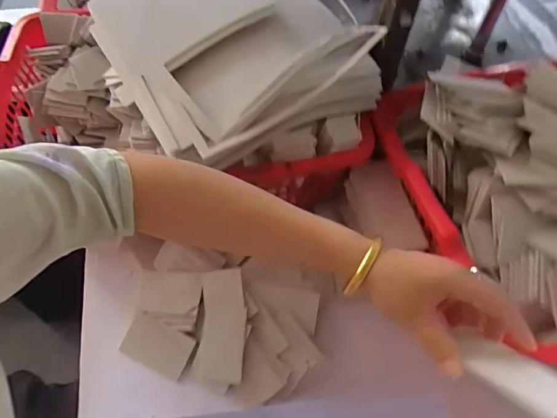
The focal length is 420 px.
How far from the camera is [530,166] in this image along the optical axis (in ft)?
1.64

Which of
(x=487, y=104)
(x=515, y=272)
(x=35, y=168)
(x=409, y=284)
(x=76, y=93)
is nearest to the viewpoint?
(x=35, y=168)

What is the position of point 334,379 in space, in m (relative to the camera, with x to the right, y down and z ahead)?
(0.067, 0.205, 0.509)

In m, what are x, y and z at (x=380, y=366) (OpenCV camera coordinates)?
(0.122, 0.188, 0.507)

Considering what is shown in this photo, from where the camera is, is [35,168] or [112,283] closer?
[35,168]

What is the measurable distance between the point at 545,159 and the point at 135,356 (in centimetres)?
55.3

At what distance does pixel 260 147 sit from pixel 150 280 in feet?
0.77

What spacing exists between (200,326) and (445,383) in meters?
0.30

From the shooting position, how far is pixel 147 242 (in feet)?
1.94

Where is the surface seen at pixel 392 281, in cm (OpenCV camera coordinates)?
(9.1, 5.8, 34.0)

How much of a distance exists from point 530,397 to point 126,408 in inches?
17.12

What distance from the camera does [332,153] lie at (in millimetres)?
523

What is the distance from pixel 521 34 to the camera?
81.7 centimetres

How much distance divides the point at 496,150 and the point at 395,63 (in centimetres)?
16.9

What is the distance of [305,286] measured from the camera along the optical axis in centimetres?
56.2

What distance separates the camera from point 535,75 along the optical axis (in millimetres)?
538

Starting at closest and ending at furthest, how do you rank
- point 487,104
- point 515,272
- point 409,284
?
point 409,284, point 515,272, point 487,104

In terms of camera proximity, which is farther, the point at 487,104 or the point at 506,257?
the point at 487,104

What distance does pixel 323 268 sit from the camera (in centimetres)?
35.9

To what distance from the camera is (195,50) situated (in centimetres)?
48.4

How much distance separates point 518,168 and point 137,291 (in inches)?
19.70

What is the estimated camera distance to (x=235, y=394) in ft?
1.66
